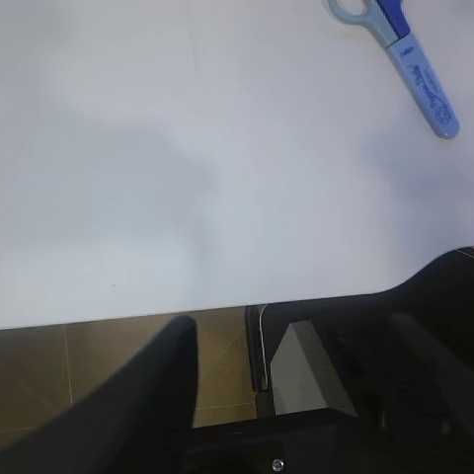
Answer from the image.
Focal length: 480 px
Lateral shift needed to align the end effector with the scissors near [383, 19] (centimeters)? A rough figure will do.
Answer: Right: 6 cm
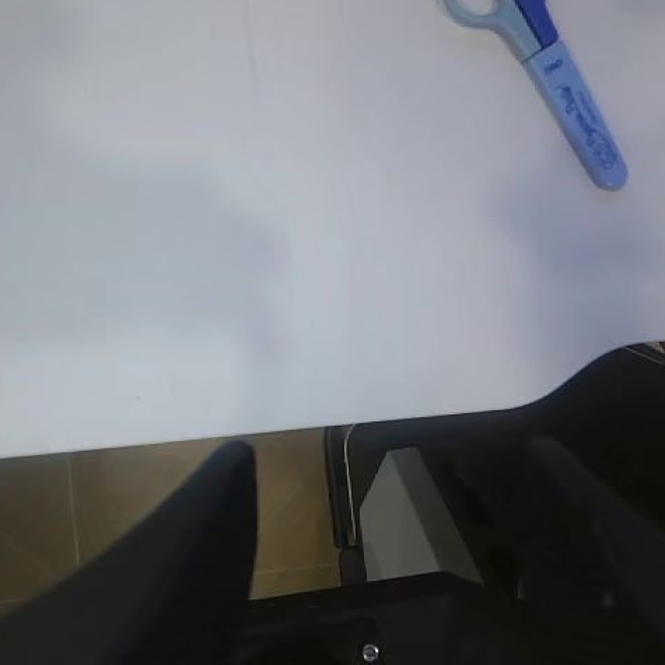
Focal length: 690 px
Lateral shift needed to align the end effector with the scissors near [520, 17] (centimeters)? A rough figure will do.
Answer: Right: 6 cm
